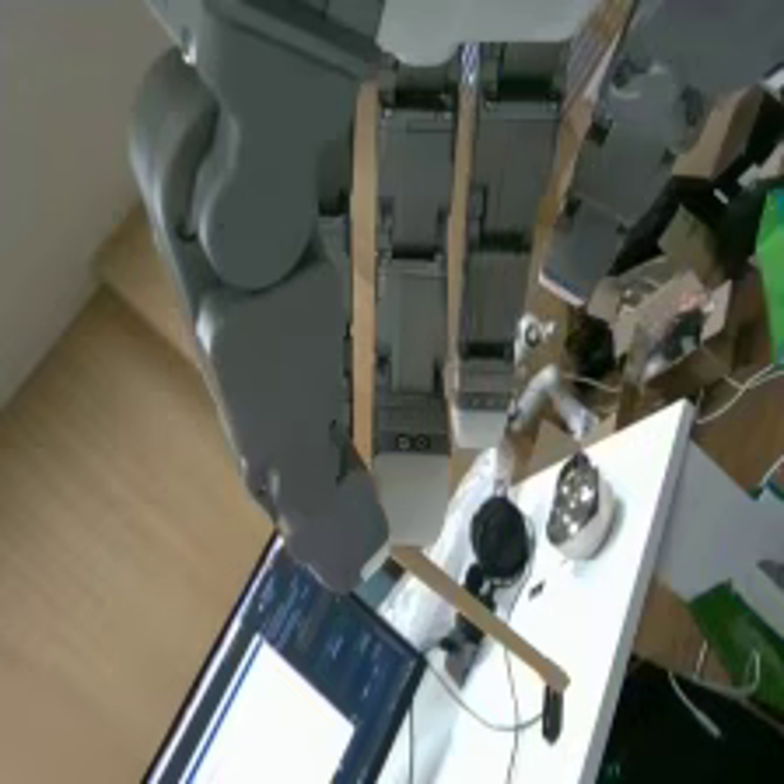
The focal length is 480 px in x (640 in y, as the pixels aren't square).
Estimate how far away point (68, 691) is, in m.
2.171
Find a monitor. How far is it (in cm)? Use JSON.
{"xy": [302, 680], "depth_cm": 82.1}
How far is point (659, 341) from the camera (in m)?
1.978
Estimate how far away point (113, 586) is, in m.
2.295
